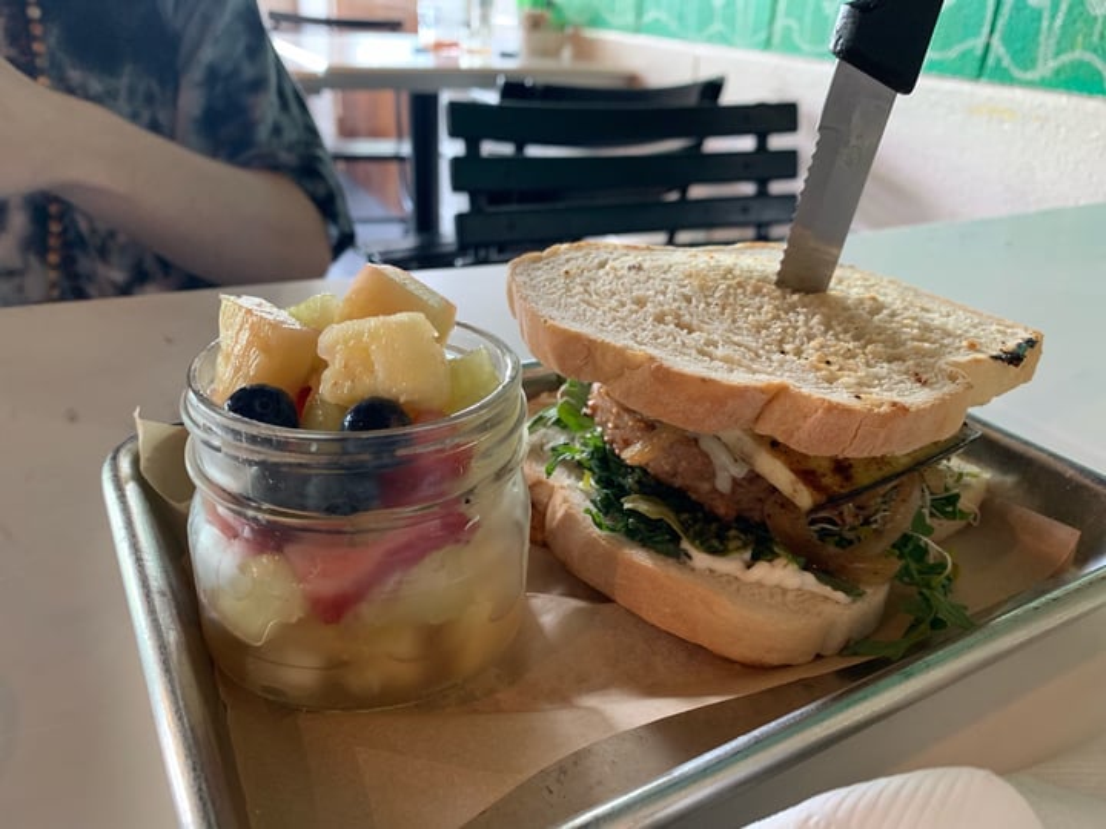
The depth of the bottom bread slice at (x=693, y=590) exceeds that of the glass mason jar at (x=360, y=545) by 4.4 cm.
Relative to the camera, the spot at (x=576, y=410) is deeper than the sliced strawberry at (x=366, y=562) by 11.0 cm.
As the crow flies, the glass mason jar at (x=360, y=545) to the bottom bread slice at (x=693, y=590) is 8.5 cm.
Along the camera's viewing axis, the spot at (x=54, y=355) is 40.6 cm out.
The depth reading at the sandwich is 33.3 cm.
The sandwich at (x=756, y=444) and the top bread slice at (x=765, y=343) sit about 3.2 cm from each other.
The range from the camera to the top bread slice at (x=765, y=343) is 35.0 cm.
